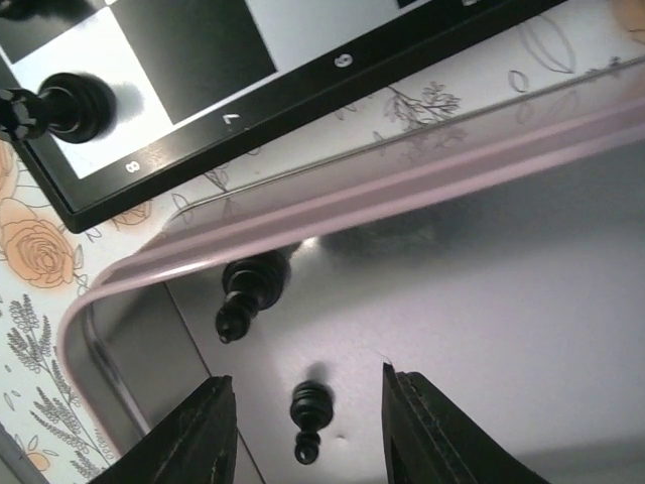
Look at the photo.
The difference in camera distance, the surface at (x=189, y=315) minus the surface at (x=51, y=70), is 3.9cm.
Looking at the surface at (x=433, y=250) and the surface at (x=10, y=402), what sits nearer the lens is the surface at (x=433, y=250).
Along the camera's viewing axis, the surface at (x=30, y=375) is 16.8cm out.
The z-distance from the camera to the surface at (x=354, y=111) is 12.5cm.
From where the picture was taken, the surface at (x=551, y=361) is about 14.7cm away.
